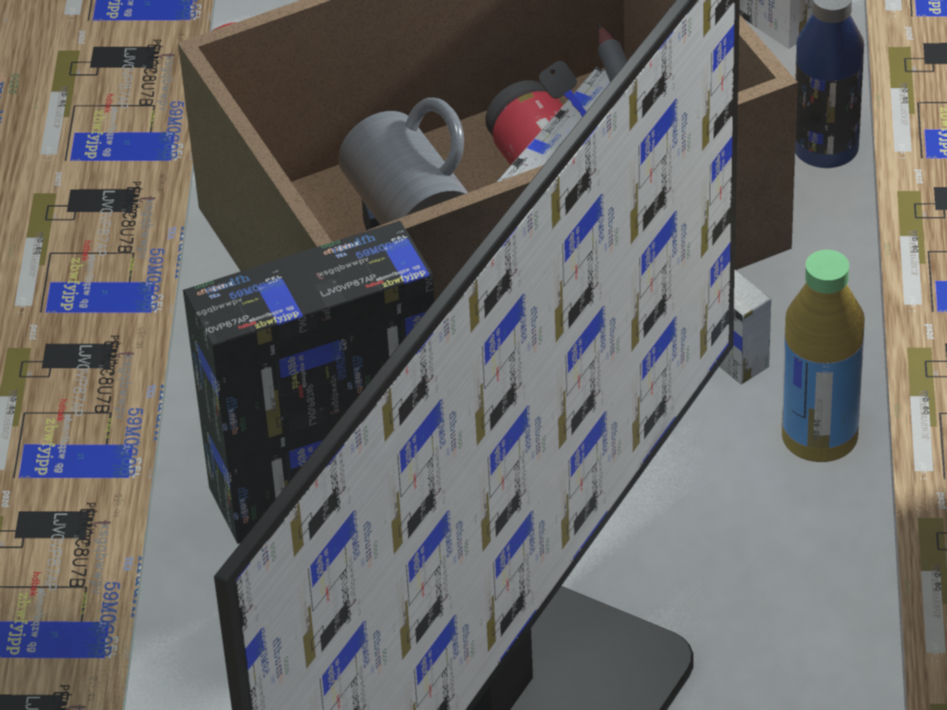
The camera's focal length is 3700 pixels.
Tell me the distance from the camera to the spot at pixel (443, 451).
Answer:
2.21 m.
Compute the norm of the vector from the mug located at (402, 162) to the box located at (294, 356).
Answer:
0.28 m.
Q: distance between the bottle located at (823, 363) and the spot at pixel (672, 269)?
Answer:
0.18 m.
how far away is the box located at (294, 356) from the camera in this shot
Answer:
2.53 m.
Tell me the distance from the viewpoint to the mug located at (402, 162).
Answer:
2.75 m.
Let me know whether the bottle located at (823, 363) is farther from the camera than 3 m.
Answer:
No.
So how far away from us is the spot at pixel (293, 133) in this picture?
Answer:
2.85 m.
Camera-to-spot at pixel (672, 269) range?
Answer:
2.46 m.
